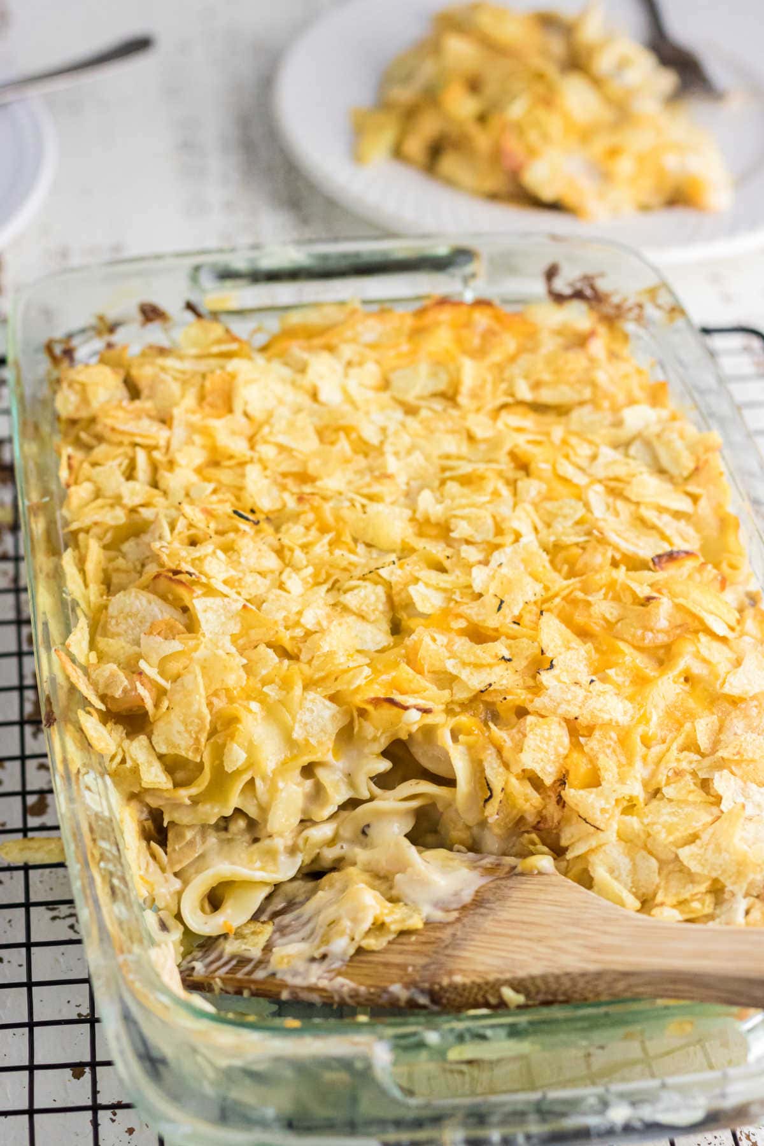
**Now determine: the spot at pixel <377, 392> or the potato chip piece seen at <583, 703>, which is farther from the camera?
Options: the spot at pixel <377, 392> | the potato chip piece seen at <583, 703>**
the spot at pixel <377, 392>

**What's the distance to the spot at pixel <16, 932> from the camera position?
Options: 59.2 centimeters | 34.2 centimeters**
59.2 centimeters

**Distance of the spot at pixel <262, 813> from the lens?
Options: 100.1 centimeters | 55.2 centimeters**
55.2 centimeters

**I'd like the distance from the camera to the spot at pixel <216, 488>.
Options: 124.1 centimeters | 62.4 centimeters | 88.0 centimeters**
62.4 centimeters

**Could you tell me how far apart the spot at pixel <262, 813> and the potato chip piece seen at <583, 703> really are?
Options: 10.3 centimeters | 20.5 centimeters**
10.3 centimeters

